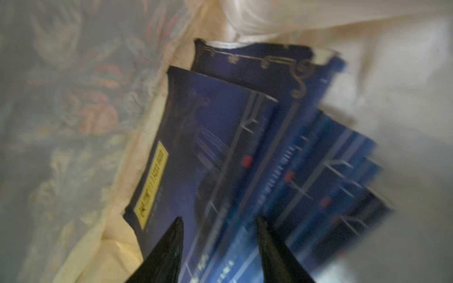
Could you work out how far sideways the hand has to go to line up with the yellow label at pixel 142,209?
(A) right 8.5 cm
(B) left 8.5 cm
B
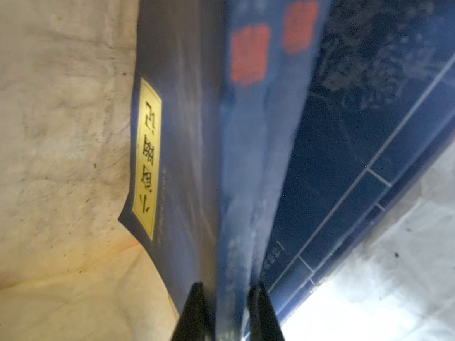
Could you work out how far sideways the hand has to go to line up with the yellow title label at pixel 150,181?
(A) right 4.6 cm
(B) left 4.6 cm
B
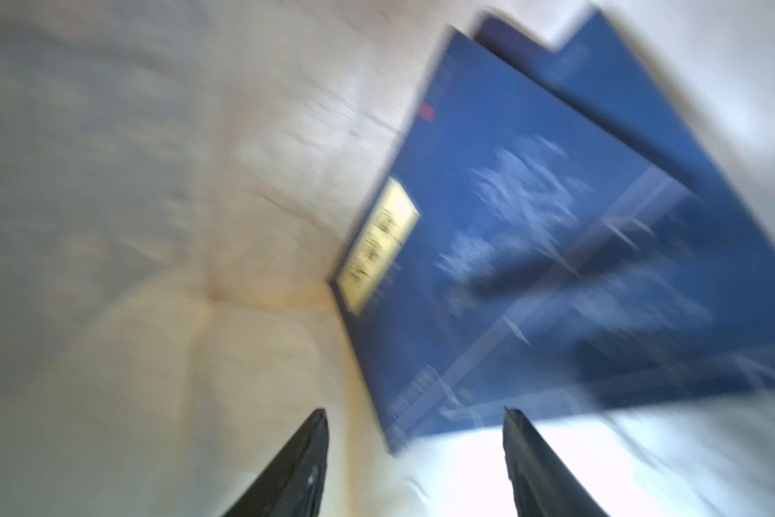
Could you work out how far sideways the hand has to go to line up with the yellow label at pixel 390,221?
left 1.8 cm
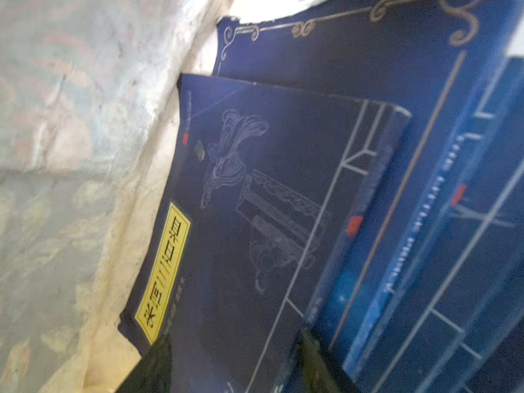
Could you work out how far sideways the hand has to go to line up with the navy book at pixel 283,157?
right 1.7 cm
